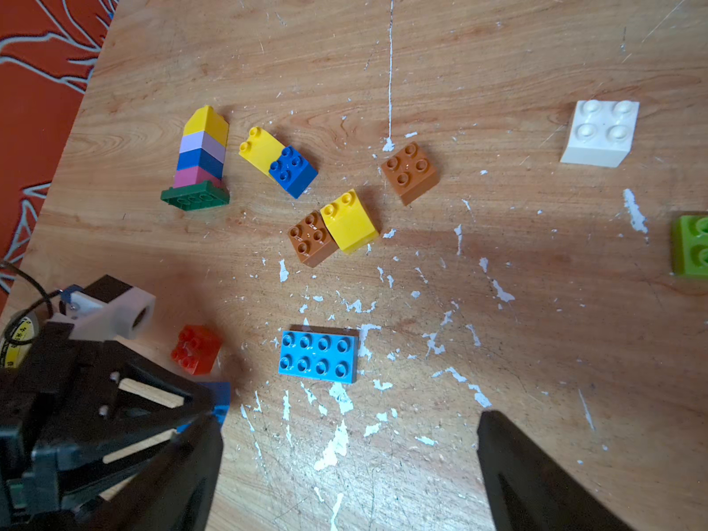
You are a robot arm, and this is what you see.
which nearer the spot at pixel 612,281 or the spot at pixel 222,47 - the spot at pixel 612,281
camera range to the spot at pixel 281,417 - 240 mm
camera-to-spot at pixel 341,466 distance - 216 mm
estimated depth of the spot at pixel 702,484 - 154 mm
